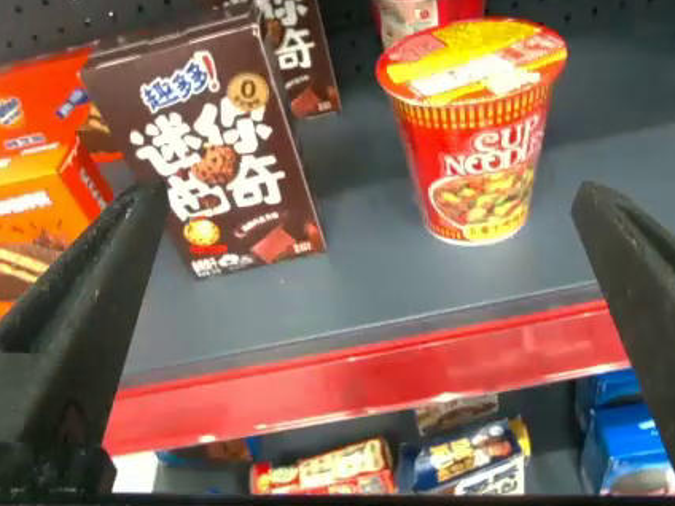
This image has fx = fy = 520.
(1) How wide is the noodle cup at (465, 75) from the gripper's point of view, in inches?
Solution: approximately 2.9 inches
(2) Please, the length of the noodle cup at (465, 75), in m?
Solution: approximately 0.121 metres
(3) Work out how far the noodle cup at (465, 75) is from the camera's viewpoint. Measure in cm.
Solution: approximately 24.9 centimetres
